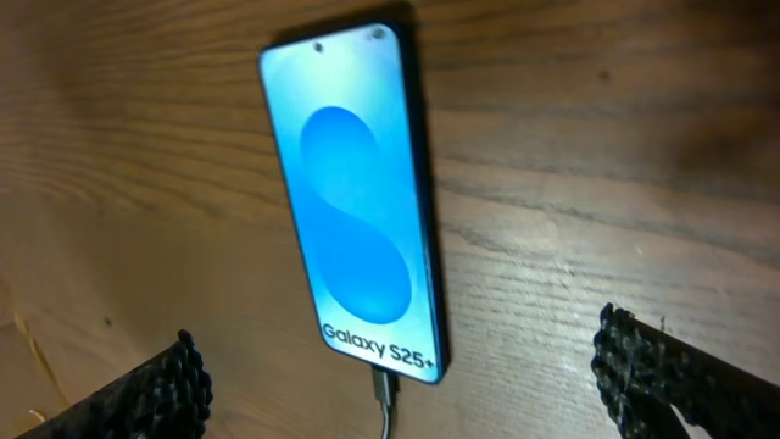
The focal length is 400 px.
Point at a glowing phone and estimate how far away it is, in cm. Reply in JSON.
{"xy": [343, 95], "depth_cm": 15.3}
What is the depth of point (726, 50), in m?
0.099
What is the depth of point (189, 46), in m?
0.204
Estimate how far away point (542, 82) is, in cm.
12.3
